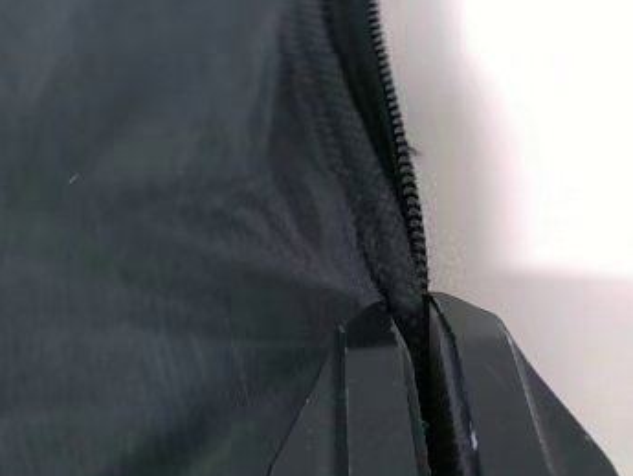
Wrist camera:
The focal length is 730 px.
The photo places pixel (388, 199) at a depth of 10 cm.
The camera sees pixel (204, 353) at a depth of 11 cm.
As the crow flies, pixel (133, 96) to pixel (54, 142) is 2 cm.
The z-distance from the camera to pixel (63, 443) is 11 cm.
